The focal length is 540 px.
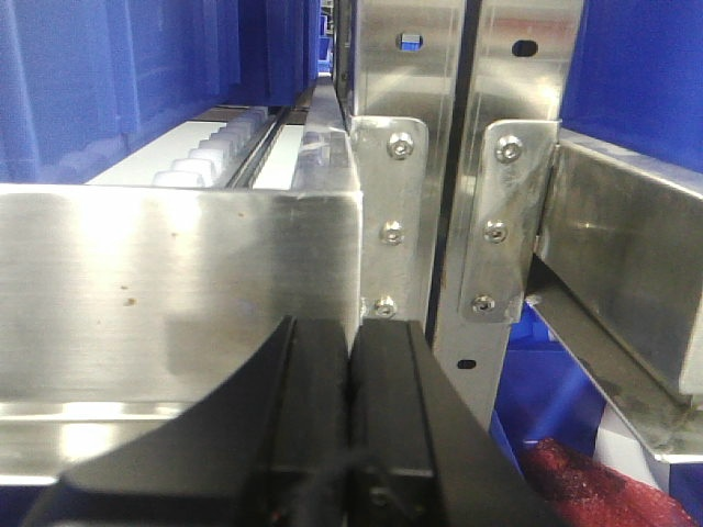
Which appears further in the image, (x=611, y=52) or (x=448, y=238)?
(x=611, y=52)

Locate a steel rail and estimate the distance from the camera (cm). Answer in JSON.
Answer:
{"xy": [166, 298], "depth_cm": 16.0}

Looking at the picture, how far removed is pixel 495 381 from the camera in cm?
36.7

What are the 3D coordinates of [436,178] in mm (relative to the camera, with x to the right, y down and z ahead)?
(50, -31, 278)

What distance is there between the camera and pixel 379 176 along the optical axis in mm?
293

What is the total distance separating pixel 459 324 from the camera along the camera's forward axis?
12.92 inches

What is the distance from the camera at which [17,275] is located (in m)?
0.159

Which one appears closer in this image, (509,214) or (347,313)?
(347,313)

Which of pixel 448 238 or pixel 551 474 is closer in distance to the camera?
pixel 448 238

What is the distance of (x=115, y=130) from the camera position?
0.969 ft

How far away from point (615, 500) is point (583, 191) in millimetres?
654

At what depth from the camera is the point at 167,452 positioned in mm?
63

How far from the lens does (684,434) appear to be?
0.212 metres

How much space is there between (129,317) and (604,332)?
22.9 centimetres

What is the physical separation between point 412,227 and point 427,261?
0.023 m

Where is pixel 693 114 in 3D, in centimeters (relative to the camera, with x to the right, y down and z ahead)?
(18.4, -6.5, 28.2)

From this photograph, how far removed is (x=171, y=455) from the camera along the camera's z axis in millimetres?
62
